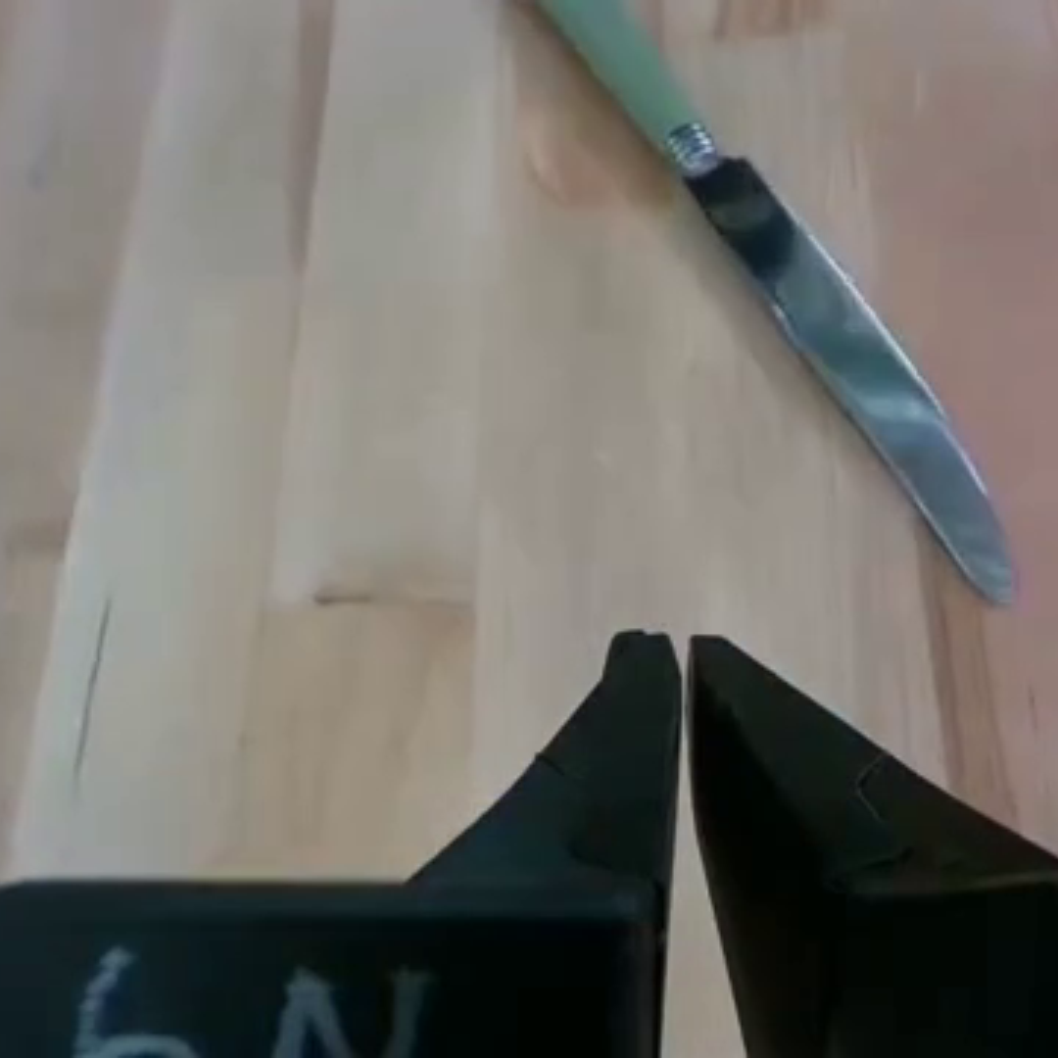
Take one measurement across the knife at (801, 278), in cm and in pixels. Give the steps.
Physical size: about 1.7 cm
Edge pixels: (769, 302), (830, 257)
Size in the image = sqrt((830 - 769)^2 + (302 - 257)^2) = 76 px
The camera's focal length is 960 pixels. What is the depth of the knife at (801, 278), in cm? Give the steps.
Distance from the camera = focal length * physical size / size in the image = 960 * 1.7 / 76 = 21.5 cm
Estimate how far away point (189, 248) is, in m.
0.228
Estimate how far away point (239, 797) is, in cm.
18.2
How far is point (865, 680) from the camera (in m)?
0.179
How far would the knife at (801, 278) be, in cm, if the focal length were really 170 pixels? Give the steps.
Distance from the camera = focal length * physical size / size in the image = 170 * 1.7 / 76 = 3.8 cm
